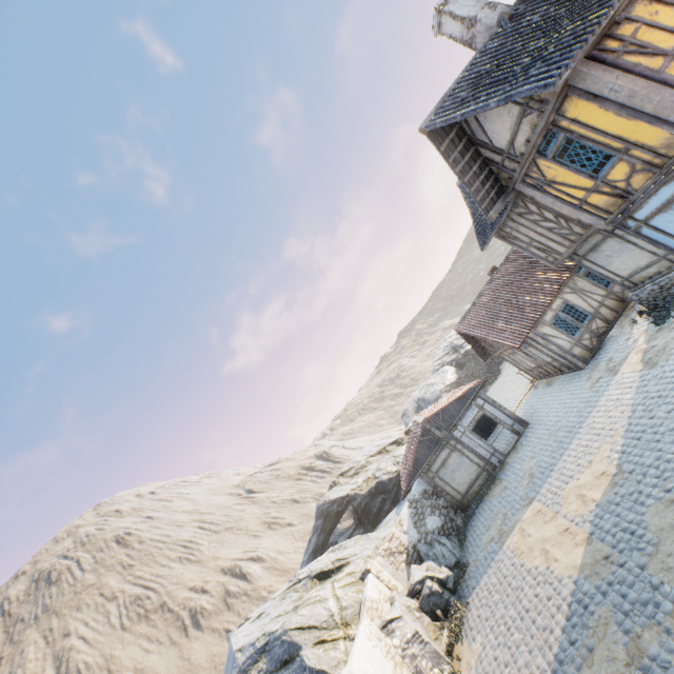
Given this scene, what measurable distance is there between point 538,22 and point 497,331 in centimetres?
1262

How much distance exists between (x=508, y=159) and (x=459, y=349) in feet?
124

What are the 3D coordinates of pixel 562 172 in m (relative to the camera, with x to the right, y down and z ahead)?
(6.47, -4.72, 9.66)

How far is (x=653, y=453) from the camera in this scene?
28.8 feet

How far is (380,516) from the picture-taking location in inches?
1107

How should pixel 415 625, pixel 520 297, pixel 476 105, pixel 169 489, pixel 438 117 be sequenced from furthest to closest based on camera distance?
pixel 169 489 > pixel 520 297 > pixel 415 625 > pixel 438 117 > pixel 476 105

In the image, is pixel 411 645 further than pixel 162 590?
No

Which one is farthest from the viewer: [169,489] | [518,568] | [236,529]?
[169,489]

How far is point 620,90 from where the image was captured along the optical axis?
7.18m

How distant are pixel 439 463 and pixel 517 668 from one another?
10.2 m

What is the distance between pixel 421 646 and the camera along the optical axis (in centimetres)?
1083

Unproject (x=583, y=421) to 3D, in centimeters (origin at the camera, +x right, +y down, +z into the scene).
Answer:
(955, 328, 1303)

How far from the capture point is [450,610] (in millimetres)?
12531

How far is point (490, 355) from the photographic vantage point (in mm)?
22422

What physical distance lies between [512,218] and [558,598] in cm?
1279

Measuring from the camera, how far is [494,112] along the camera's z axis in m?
9.38

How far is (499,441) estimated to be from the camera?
20625 mm

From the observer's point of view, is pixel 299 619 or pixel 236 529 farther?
pixel 236 529

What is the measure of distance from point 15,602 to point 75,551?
9.97 meters

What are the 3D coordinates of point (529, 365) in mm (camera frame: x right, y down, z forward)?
(11602, 1748, 20344)

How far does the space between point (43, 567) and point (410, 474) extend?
78.1 metres

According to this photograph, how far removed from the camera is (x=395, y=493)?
2823 cm

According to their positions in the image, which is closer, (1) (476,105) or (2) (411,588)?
(1) (476,105)
